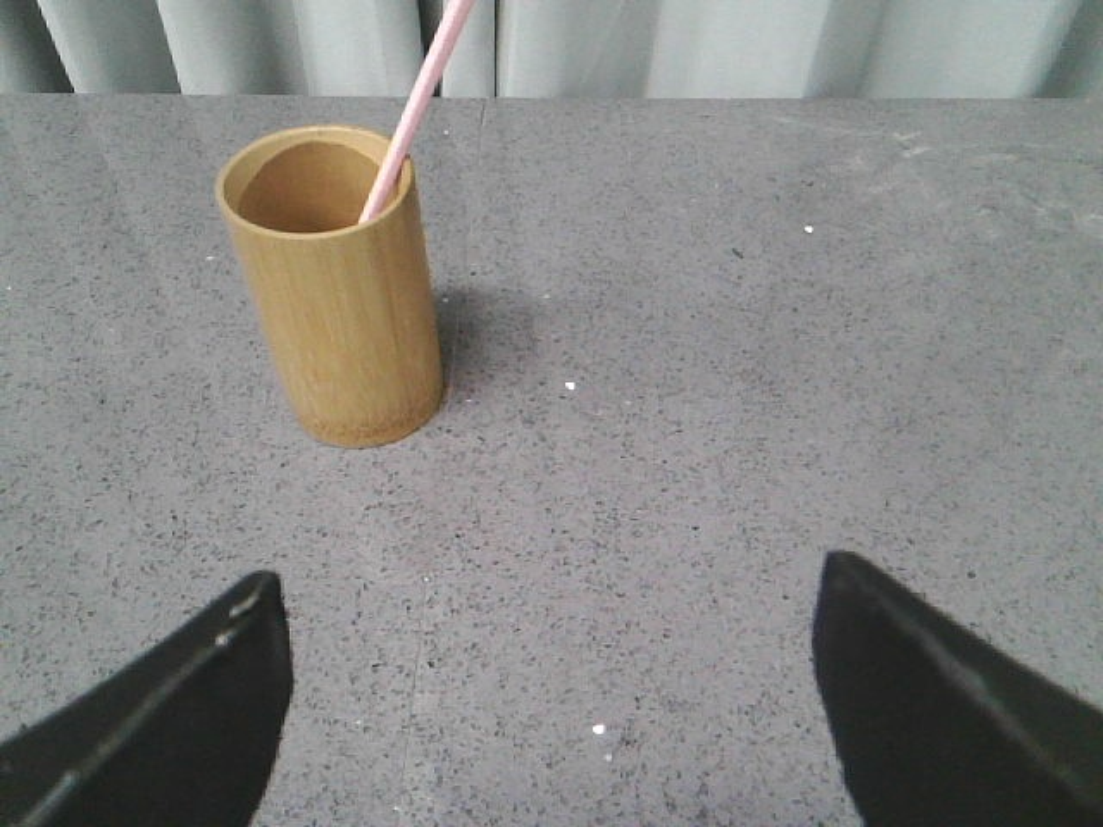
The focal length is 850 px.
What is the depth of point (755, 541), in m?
0.38
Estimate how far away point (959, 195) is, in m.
0.56
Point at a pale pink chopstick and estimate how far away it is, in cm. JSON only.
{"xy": [442, 38], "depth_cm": 32.3}
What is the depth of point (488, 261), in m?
0.51
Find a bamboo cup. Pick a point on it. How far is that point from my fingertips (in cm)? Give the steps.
Where the fingertips would meet: pixel (568, 626), depth ≈ 11.7 cm
Bamboo cup: pixel (338, 285), depth ≈ 33.2 cm
Ahead = object depth - fingertip depth = 33.2 - 11.7 = 21.5 cm
Right of the fingertips ≈ -8.4 cm
Down from the fingertips ≈ -7.4 cm
Total distance = sqrt(ahead^2 + right^2 + down^2) = sqrt(21.5^2 + (-8.4)^2 + (-7.4)^2) = 24.2 cm
